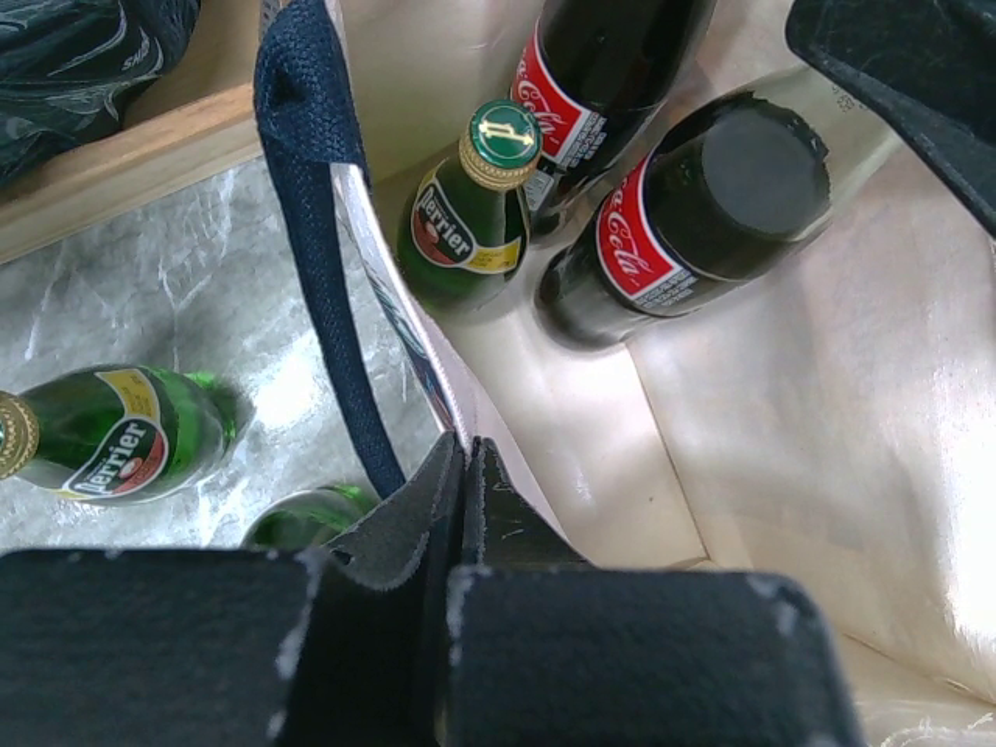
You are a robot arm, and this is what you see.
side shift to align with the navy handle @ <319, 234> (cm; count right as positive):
-3.8
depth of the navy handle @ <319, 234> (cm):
14.8
